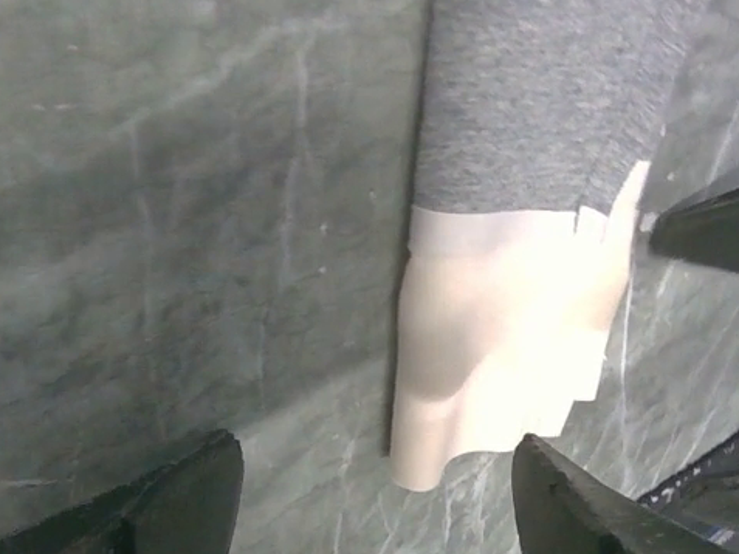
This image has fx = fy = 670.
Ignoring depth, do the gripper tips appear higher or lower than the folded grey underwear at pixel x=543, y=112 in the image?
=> lower
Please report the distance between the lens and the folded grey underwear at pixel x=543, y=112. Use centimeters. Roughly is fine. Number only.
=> 15
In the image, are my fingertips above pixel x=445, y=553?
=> yes
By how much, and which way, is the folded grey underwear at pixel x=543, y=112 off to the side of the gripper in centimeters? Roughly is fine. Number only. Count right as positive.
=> 4
